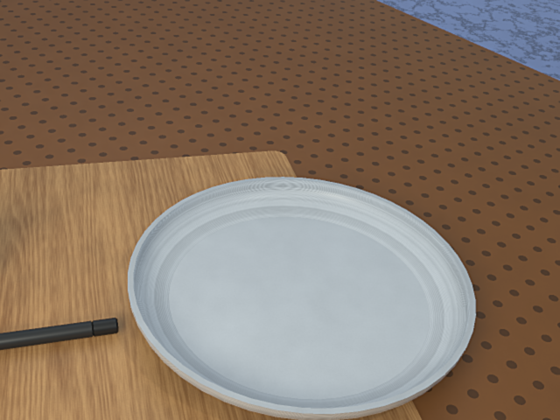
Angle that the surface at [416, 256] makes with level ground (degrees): 27°
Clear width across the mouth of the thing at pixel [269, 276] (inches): 8 inches
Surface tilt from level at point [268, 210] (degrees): 23°
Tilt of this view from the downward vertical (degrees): 54°
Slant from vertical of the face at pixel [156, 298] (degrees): 65°
